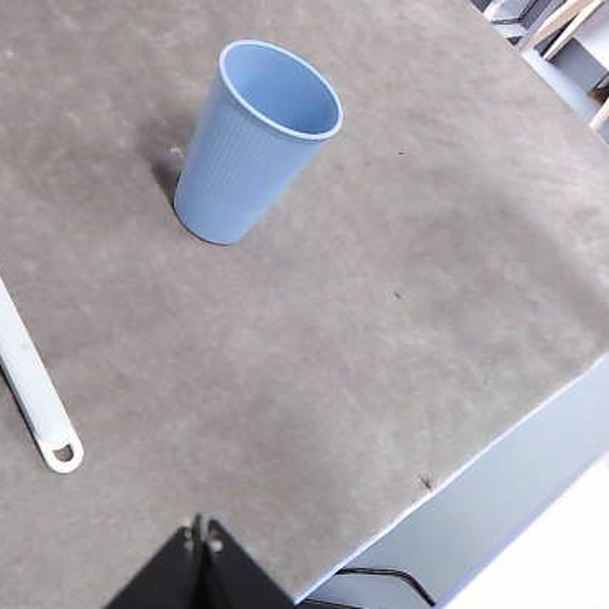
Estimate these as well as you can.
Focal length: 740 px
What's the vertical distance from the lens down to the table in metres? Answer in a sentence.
The camera is at 0.333 metres.
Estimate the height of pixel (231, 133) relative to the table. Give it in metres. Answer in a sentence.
Its height is 0.095 metres.
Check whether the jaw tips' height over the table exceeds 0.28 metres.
Nope
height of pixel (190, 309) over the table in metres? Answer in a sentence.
Its height is 0.000 metres.
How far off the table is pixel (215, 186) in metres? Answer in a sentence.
It's 0.052 metres up.
